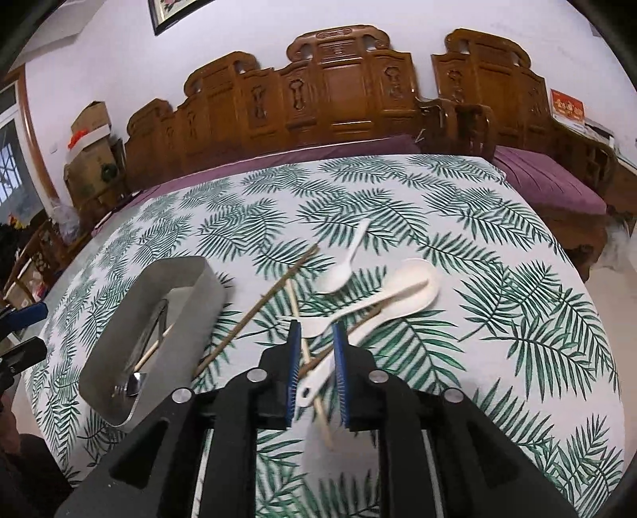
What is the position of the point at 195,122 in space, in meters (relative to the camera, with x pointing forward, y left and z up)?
(1.198, 0.763, 0.915)

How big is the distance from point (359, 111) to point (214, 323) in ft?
3.81

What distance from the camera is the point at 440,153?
608mm

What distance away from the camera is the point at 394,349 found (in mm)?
195

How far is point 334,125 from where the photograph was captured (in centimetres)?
106.6

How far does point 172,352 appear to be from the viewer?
0.607 ft

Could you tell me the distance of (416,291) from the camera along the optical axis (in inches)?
8.54

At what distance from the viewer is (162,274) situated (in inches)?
11.48

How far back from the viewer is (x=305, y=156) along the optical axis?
99.5 cm

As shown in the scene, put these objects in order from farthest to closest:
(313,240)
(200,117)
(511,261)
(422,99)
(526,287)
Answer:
(200,117)
(422,99)
(313,240)
(511,261)
(526,287)

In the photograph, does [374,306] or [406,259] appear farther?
[406,259]

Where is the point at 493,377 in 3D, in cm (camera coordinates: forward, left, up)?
(14.9, -14.6, -9.0)

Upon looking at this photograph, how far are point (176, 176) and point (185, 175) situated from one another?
0.367 ft

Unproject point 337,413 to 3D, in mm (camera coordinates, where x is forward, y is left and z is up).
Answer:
(164, -16, -111)

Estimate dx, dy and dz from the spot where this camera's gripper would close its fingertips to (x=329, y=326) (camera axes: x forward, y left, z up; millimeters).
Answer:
(96, -10, -17)

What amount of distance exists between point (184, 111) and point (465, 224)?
1671mm

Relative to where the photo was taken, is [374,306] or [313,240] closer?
[374,306]

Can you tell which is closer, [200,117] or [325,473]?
[325,473]

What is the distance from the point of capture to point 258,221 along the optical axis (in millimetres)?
404

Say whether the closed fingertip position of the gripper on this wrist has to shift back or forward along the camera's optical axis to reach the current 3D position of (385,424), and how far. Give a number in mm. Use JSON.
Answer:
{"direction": "back", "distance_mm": 72}

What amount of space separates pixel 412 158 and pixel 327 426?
563 mm

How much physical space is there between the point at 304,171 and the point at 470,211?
0.38 m

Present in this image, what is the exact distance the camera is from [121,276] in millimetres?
388

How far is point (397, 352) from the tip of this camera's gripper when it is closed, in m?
0.10

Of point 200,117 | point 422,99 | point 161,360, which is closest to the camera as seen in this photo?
point 161,360

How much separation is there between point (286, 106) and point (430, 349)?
51.00 inches

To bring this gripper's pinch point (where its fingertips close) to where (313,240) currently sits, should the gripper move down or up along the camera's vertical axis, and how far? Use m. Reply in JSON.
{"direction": "up", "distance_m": 0.075}
